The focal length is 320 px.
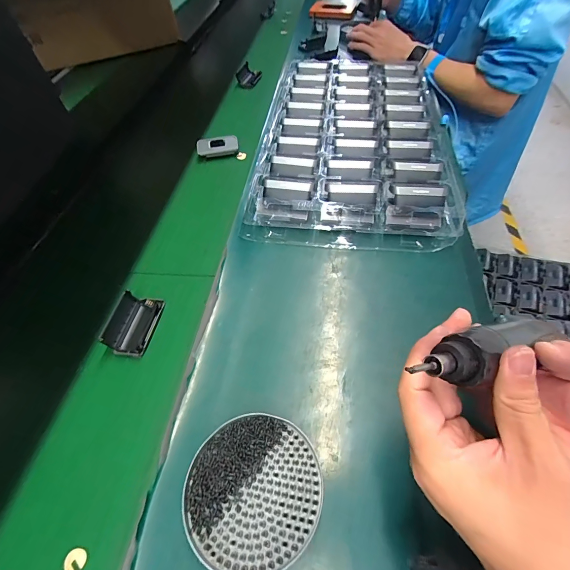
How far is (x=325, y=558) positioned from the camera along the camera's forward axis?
0.851 ft

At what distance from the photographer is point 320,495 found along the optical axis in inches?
10.84

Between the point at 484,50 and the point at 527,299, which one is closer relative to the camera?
the point at 484,50

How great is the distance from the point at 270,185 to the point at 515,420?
379 mm

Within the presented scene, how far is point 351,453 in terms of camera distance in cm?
30.0

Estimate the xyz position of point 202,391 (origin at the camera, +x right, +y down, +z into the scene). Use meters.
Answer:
(-0.085, 0.110, 0.343)

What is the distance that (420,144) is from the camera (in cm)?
48.4

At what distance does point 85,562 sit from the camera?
282 millimetres

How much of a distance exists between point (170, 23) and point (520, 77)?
1.037 m

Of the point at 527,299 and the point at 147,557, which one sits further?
the point at 527,299

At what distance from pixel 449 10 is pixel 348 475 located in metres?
0.961

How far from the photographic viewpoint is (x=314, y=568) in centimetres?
25.7

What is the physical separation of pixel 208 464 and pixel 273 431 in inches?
2.44

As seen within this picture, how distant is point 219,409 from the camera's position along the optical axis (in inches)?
13.11

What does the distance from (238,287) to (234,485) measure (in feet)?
0.702

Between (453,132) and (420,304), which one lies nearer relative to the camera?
(420,304)

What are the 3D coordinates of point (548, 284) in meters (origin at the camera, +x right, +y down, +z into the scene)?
(0.684, -0.002, 0.795)

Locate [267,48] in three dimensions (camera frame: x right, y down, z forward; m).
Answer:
(-0.055, -0.763, 1.015)

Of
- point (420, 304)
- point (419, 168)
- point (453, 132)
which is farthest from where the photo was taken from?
point (453, 132)

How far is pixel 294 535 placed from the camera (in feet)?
0.857

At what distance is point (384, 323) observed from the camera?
0.374m

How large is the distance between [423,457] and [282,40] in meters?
1.223

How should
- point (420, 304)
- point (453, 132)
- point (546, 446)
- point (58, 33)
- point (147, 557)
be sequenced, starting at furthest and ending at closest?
point (58, 33) → point (453, 132) → point (420, 304) → point (147, 557) → point (546, 446)
